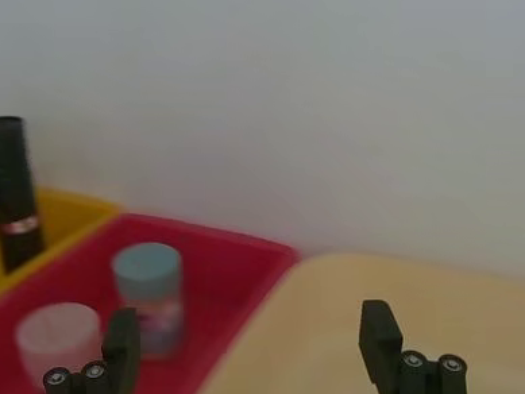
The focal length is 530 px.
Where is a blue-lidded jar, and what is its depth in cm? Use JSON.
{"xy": [147, 269], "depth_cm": 38.5}
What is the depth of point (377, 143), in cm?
37.8
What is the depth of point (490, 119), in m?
0.334
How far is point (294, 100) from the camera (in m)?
0.395
